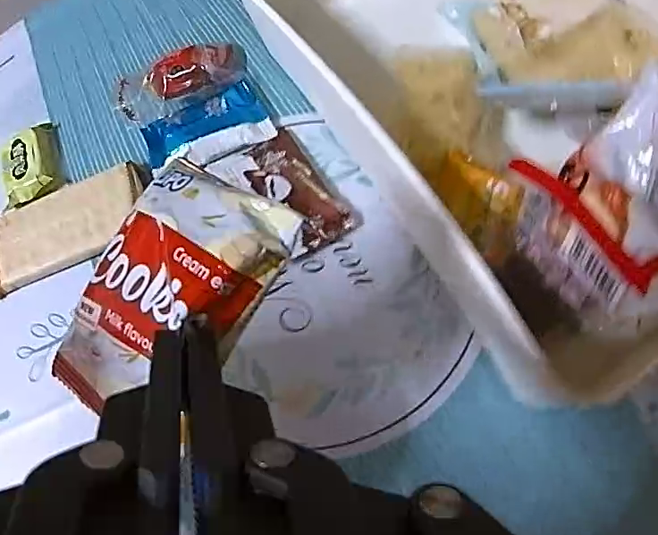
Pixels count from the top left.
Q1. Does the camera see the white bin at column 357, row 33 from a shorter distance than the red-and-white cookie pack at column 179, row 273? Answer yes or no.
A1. no

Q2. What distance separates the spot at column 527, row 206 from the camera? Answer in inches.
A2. 9.8 inches

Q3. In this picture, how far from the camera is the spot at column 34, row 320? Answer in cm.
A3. 31.8 centimeters

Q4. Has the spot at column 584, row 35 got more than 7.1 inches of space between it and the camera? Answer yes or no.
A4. yes

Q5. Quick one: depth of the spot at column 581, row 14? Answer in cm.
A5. 27.0 centimeters

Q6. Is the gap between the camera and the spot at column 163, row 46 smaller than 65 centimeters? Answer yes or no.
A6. yes

